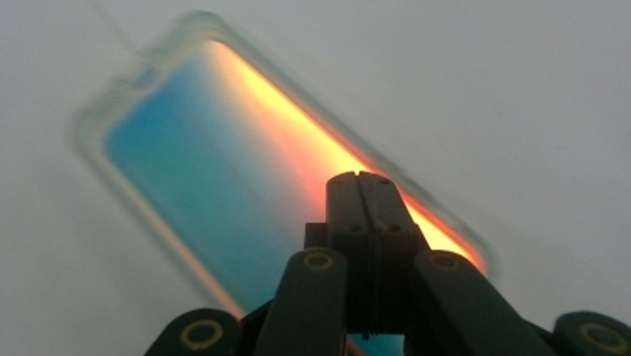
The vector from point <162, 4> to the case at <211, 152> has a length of 7.3 cm.
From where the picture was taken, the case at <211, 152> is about 13.8 cm away.
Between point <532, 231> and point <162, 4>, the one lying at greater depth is point <162, 4>.
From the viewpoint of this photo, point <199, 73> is 14.8 cm away.
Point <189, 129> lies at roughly 14.2 cm from the camera.
